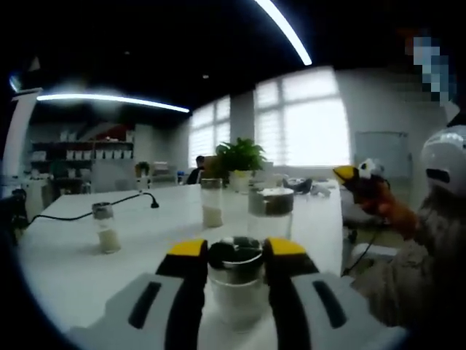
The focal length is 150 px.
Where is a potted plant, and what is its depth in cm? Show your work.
Pixel: (237, 162)
Edge pixels: (218, 146), (254, 173)
Apparent size = √((254 - 218)² + (173 - 146)²) = 45 px
True size ≈ 33.1 cm
Distance from the camera = focal length · true size / apparent size = 150 · 33.1 / 45 = 110.3 cm
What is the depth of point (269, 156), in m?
2.718
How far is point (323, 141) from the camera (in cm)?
209.0
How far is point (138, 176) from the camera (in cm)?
254.4
